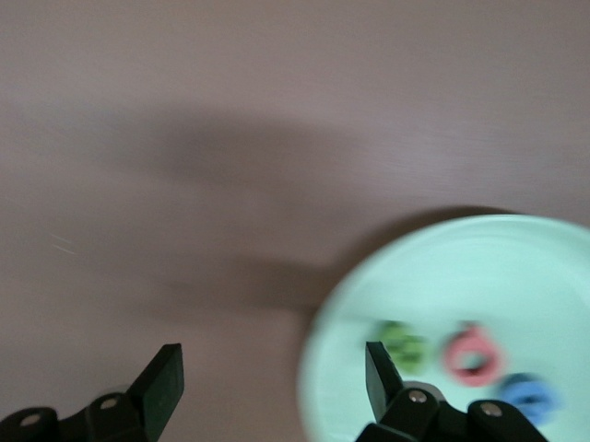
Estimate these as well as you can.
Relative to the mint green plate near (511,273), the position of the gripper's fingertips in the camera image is lower.
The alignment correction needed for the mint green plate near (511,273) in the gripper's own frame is 13 cm to the right and 3 cm up.
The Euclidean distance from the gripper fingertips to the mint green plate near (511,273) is 14 cm.
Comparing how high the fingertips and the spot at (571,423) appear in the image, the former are higher.
